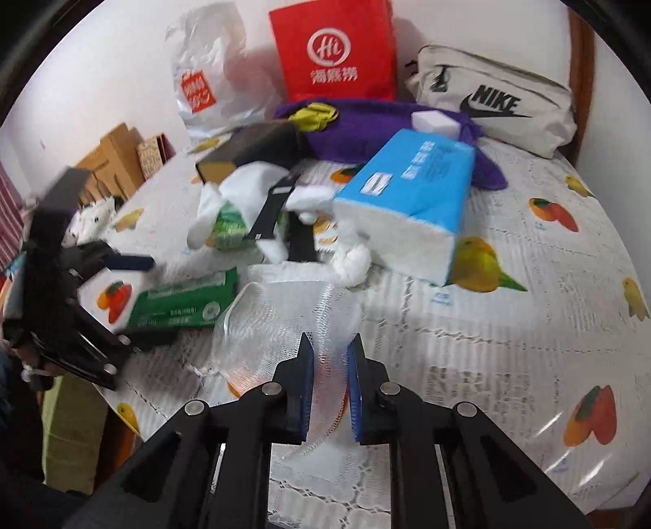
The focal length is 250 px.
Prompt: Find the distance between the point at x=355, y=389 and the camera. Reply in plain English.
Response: About 3.1 inches from the camera.

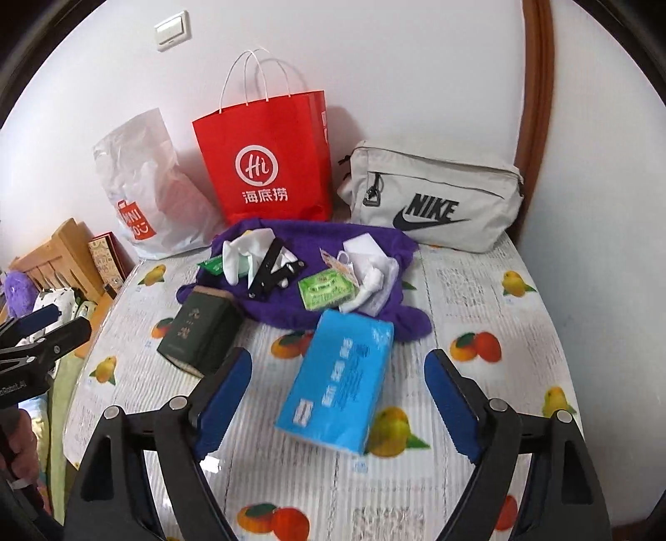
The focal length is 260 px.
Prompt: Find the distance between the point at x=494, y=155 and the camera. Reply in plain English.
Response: About 15.6 inches from the camera.

